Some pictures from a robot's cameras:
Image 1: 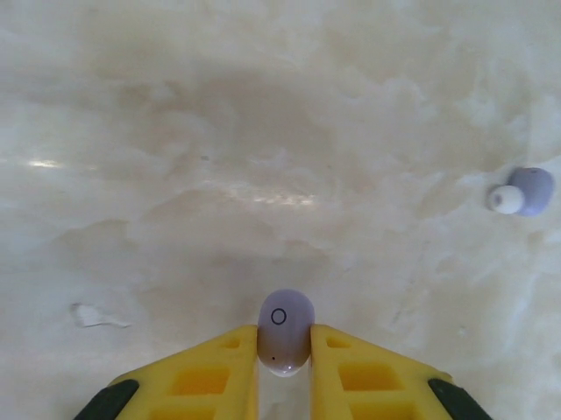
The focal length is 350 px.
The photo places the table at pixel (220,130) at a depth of eleven centimetres.
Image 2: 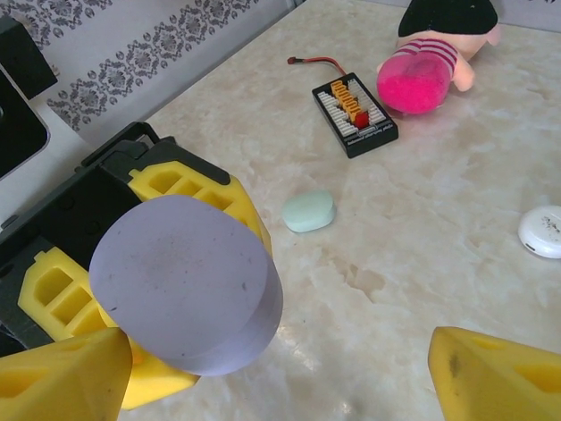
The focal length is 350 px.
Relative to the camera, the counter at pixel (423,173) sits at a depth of thirty-nine centimetres.
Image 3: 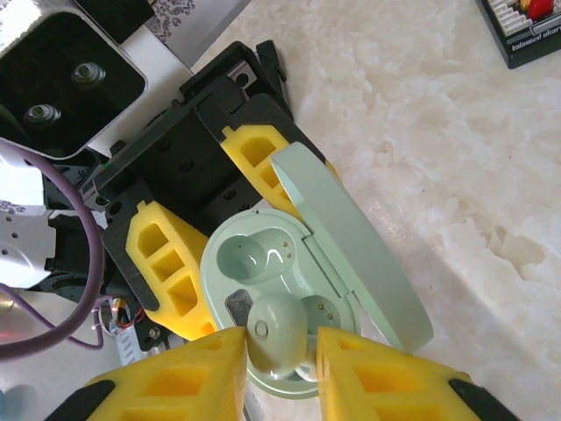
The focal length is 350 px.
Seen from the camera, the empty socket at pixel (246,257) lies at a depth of eleven centimetres.
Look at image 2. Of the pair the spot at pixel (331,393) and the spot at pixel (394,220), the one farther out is the spot at pixel (394,220).
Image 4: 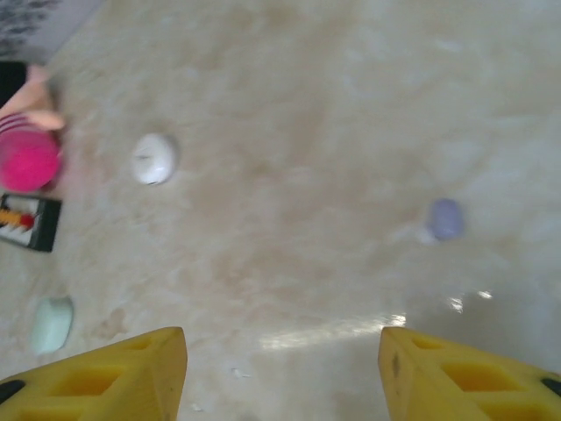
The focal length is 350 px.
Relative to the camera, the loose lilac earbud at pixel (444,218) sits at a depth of eighteen centimetres.
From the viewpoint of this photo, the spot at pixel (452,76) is twenty centimetres away.
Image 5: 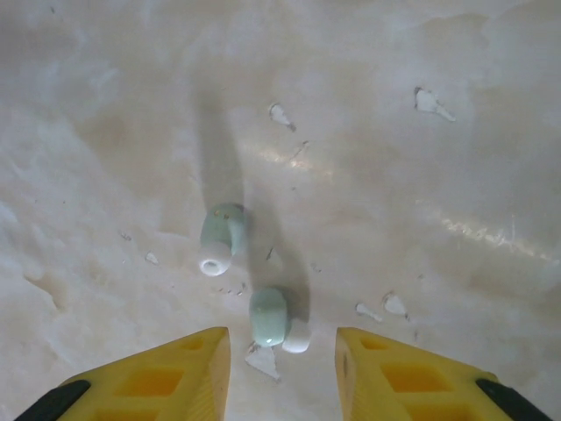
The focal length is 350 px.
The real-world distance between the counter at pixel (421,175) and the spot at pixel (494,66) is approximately four centimetres.
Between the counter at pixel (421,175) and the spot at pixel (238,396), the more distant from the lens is the spot at pixel (238,396).
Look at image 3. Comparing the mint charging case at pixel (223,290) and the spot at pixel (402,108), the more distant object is the spot at pixel (402,108).
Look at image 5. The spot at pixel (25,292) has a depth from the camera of seventeen centimetres.
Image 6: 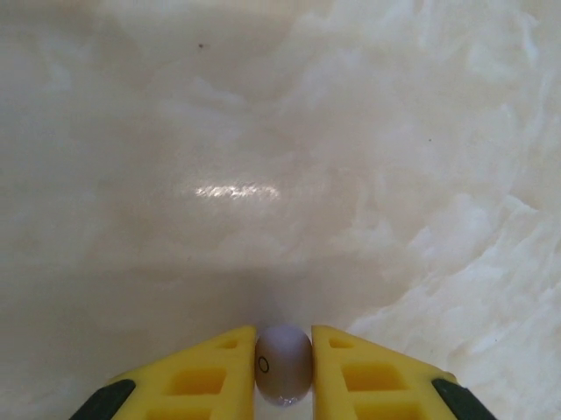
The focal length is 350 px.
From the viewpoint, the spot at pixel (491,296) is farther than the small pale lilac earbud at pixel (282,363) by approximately six centimetres.
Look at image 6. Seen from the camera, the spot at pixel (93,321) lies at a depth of eight centimetres.
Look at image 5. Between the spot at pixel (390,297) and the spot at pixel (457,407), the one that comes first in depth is the spot at pixel (457,407).
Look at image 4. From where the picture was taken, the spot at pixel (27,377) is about seven centimetres away.
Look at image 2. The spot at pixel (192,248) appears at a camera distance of nine centimetres.
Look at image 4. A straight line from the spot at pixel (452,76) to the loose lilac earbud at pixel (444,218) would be nine centimetres long.
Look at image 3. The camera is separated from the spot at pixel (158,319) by twelve centimetres.
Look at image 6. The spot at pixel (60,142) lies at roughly seven centimetres from the camera.
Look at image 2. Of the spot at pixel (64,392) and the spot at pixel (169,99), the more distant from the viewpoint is the spot at pixel (169,99).
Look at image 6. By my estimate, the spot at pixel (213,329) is nine centimetres from the camera.
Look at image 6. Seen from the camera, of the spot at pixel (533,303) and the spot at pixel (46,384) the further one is the spot at pixel (533,303).
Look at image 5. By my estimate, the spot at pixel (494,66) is eleven centimetres from the camera.
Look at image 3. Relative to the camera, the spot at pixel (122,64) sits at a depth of ten centimetres.
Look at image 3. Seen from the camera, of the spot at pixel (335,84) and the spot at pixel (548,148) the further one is the spot at pixel (335,84).
